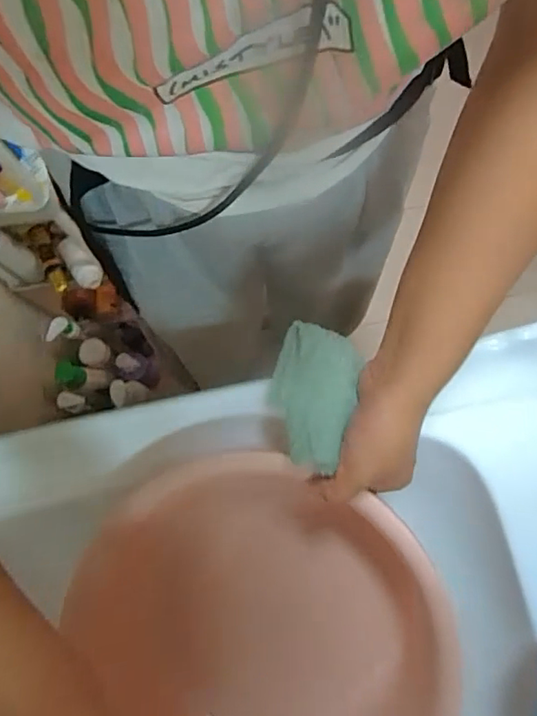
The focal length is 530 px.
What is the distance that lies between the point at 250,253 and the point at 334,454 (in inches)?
8.52

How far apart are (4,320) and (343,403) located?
2.797 ft

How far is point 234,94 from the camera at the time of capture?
0.784ft

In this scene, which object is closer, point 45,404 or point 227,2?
point 227,2

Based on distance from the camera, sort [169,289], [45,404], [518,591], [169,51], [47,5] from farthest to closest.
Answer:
[45,404] > [169,289] > [518,591] > [169,51] > [47,5]

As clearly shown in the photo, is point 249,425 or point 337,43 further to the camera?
point 249,425

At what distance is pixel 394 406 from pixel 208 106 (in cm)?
22.1

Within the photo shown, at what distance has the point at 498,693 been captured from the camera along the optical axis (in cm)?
46.0

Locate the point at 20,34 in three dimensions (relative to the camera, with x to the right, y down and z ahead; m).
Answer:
(-0.085, -0.111, 0.180)

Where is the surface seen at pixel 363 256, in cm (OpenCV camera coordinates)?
(10.8, -11.6, 59.1)

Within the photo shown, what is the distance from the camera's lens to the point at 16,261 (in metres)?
1.004

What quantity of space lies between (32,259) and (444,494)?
2.875 feet

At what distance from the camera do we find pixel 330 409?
39.5 cm

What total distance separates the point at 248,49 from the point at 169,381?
1.128m

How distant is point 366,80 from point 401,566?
42.9cm

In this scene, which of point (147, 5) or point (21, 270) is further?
point (21, 270)

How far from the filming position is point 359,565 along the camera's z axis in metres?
0.523

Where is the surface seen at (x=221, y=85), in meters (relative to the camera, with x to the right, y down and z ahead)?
(-0.021, -0.123, 0.234)

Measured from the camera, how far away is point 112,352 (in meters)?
1.238

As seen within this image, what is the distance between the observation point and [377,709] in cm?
44.9

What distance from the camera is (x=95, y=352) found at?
119.8 cm

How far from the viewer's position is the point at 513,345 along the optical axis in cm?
48.6

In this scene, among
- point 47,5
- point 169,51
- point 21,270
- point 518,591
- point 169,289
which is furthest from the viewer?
point 21,270
